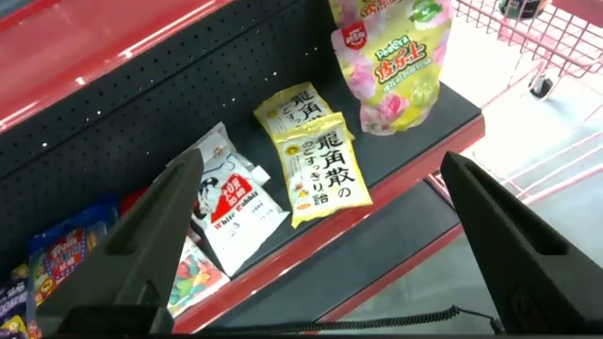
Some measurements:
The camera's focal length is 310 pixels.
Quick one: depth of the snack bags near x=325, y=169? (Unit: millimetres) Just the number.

517

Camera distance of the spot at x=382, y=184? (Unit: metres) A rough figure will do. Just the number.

0.51

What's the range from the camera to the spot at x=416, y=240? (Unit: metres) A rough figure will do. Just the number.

0.83

